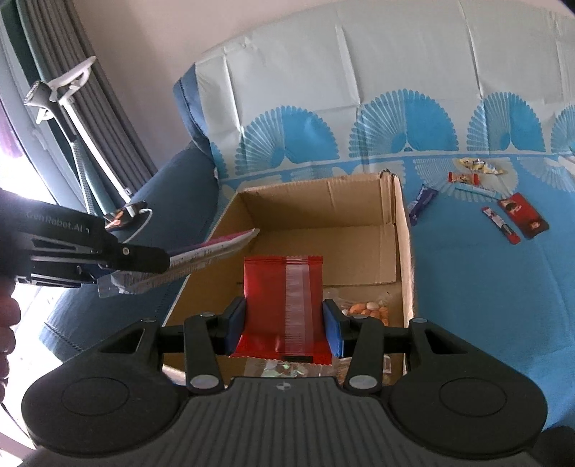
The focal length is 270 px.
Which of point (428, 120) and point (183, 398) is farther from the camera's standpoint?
point (428, 120)

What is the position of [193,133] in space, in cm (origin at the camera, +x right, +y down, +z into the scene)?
(-26.1, -31.0, 70.3)

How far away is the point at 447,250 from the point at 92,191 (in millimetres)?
1074

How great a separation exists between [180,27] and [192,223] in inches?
26.82

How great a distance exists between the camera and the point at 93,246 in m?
0.119

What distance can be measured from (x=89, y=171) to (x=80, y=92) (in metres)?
0.339

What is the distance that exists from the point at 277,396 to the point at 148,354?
0.039 m

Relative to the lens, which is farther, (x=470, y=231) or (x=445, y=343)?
(x=470, y=231)

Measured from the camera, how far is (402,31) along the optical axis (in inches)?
17.10

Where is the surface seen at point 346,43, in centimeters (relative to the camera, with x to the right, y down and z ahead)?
(14.7, -46.2, 49.2)

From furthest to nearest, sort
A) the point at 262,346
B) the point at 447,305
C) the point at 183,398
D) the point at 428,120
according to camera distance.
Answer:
the point at 428,120 → the point at 447,305 → the point at 262,346 → the point at 183,398

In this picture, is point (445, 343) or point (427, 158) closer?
point (445, 343)

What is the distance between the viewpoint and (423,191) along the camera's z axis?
1.678ft

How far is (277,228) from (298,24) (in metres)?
0.502

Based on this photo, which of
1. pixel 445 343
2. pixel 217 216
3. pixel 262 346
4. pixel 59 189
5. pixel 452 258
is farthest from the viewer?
pixel 59 189

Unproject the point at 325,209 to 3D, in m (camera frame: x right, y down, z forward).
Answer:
(0.072, -0.055, 0.470)

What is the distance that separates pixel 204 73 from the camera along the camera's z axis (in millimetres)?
610

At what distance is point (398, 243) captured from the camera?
40.7cm

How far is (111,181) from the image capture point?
79.7cm

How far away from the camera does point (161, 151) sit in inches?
40.38

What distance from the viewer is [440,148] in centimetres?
53.8

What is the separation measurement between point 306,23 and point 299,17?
2.9 cm

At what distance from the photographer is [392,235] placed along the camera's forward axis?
42.9 centimetres
